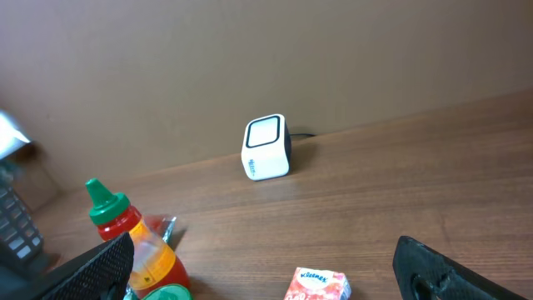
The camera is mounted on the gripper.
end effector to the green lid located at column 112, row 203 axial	16 centimetres.
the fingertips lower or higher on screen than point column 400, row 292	Higher.
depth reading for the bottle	31 centimetres.
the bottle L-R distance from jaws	Left: 12 centimetres.
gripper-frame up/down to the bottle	Down: 18 centimetres.
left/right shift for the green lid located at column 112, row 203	Left: 16 centimetres.
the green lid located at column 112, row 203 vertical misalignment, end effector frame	Down: 10 centimetres.
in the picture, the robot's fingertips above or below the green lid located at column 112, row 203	Below.
